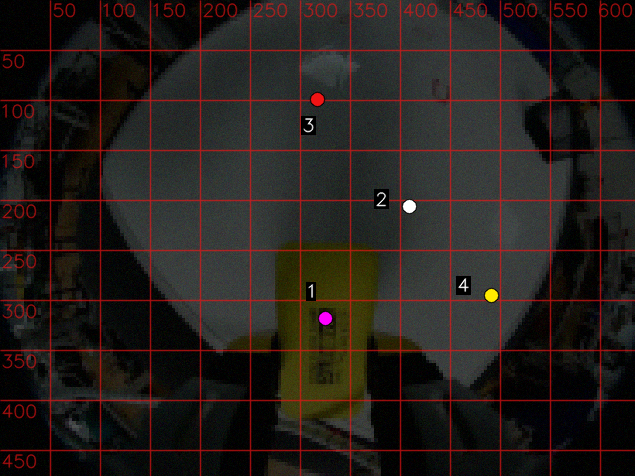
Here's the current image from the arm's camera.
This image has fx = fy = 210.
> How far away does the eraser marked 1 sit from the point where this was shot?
The depth is 86 mm.
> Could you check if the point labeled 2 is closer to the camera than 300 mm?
yep
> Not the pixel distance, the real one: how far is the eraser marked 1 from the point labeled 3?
They're about 176 mm apart.
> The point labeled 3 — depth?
156 mm or so.
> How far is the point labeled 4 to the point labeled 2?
Estimated: 140 mm.
